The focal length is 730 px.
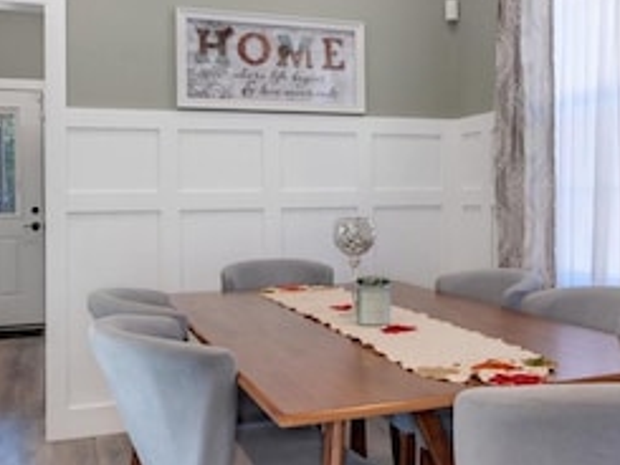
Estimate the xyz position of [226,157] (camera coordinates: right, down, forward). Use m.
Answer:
(-0.41, -0.39, 3.73)

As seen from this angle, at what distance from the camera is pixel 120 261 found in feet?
11.8

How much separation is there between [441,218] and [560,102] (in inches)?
45.2

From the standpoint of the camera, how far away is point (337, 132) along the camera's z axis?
12.8 feet

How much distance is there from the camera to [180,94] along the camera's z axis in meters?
3.64

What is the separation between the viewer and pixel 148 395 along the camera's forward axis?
5.20 feet

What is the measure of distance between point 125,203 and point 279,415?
2457 mm

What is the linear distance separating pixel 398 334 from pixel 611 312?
2.29 feet

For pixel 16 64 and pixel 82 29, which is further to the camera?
pixel 16 64

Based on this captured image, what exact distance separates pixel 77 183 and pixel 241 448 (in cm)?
199

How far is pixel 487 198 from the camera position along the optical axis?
379cm

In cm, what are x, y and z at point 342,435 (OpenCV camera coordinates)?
(7, 41, 148)

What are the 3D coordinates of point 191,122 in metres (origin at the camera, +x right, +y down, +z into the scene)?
(-0.58, -0.56, 3.67)

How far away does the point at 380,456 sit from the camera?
3169 mm

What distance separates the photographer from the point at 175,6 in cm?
364

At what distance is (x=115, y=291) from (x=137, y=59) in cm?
154

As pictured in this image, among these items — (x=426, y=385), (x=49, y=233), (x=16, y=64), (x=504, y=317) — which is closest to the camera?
(x=426, y=385)

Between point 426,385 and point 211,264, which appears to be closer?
point 426,385

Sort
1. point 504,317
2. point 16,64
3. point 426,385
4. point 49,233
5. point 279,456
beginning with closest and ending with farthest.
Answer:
point 426,385 < point 279,456 < point 504,317 < point 49,233 < point 16,64

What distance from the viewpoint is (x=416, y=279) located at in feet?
13.5

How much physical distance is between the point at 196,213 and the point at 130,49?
862mm

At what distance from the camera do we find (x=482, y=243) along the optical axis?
382 centimetres

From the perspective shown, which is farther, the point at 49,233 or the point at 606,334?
the point at 49,233
